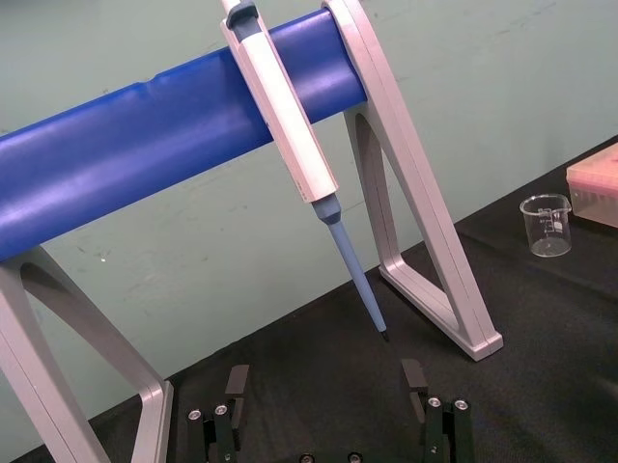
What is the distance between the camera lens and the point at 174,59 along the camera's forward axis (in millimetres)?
594

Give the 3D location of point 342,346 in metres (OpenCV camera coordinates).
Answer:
(0.028, 0.107, 0.355)

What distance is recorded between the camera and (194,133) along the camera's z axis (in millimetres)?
244

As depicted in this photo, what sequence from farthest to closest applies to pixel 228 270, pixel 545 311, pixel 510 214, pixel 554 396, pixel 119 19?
1. pixel 228 270
2. pixel 119 19
3. pixel 510 214
4. pixel 545 311
5. pixel 554 396

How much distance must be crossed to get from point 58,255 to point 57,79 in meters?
0.274

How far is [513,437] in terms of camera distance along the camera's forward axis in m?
0.220

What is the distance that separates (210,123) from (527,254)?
0.304 m

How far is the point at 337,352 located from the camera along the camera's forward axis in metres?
0.351

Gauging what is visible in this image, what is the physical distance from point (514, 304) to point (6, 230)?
1.212 feet

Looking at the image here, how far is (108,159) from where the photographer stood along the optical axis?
23.8 centimetres

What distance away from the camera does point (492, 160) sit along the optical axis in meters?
0.806

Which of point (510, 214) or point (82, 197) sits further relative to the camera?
point (510, 214)

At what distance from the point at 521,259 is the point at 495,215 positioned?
0.306 feet

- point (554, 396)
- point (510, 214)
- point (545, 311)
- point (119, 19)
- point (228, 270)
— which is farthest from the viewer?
point (228, 270)

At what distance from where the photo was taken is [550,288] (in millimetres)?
311

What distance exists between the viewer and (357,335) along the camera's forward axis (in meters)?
0.361

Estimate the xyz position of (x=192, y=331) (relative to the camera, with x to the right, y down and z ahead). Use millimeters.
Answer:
(-224, 187, 716)

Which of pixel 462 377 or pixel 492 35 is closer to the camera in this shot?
pixel 462 377

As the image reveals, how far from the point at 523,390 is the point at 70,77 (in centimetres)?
67.3

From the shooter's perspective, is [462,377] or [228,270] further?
[228,270]

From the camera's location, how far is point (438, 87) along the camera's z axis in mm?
723

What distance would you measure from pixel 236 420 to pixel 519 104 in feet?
2.820

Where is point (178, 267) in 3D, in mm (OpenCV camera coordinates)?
(-237, 64, 677)
